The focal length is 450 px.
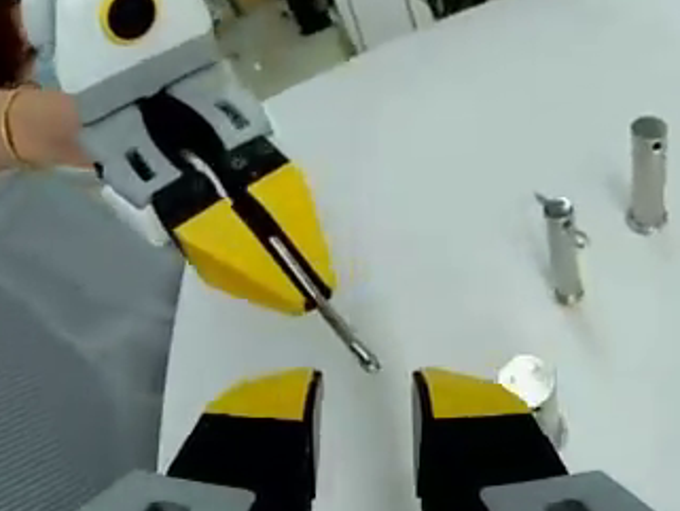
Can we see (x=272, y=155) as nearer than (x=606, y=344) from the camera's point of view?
Yes

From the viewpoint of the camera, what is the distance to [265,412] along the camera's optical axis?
0.303 ft

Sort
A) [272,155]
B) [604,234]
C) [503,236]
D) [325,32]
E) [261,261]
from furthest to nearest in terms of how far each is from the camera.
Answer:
1. [325,32]
2. [503,236]
3. [604,234]
4. [272,155]
5. [261,261]

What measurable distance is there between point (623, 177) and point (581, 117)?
0.249 feet

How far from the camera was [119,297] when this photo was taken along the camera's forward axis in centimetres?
35.8

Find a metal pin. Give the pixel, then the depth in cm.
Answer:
(530, 386), 12.9 cm

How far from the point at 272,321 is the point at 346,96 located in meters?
0.291

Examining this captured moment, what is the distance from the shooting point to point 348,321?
10.51 inches

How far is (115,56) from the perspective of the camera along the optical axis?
158mm

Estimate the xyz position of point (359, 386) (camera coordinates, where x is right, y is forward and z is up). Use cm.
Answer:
(1.0, 23.4, -7.1)

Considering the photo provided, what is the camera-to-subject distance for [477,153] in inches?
12.58

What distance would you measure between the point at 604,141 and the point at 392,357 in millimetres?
205

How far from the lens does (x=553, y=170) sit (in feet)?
0.897

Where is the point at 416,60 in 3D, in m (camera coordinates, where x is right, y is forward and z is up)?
(0.088, 0.471, 0.219)

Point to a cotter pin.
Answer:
(344, 333)

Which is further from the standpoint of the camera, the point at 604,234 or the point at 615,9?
the point at 615,9

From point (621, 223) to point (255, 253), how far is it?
0.206 m

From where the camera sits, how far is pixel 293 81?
2.662m

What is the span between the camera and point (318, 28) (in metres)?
3.320
